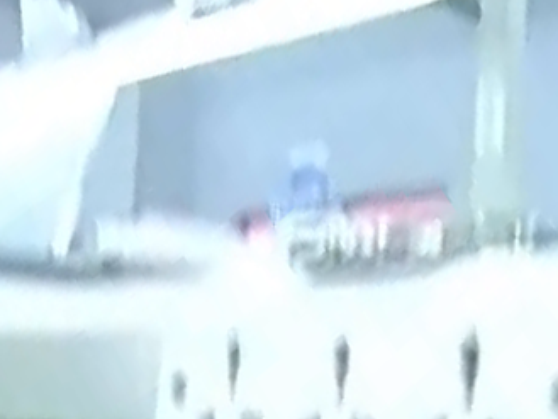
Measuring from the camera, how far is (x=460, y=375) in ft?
1.12

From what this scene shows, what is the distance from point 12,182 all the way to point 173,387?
571 millimetres

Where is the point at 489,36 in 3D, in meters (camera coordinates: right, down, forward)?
(0.188, -0.156, 1.237)

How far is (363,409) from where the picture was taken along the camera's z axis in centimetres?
36.1

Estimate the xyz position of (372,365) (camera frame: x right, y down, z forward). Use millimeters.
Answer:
(25, 42, 362)

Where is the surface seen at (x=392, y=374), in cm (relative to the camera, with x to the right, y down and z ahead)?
(3.0, 4.4, 35.8)

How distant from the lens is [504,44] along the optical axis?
1244 mm

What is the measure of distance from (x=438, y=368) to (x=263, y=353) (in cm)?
6.5

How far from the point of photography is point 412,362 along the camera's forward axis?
35.4 centimetres

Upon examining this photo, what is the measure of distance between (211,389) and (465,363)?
0.10m

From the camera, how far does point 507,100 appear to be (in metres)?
1.27

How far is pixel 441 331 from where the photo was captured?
34.9 cm

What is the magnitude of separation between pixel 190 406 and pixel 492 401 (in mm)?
108

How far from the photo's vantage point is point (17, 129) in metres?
0.92

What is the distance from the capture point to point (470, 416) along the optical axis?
13.29 inches

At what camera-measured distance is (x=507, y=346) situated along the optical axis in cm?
33.4
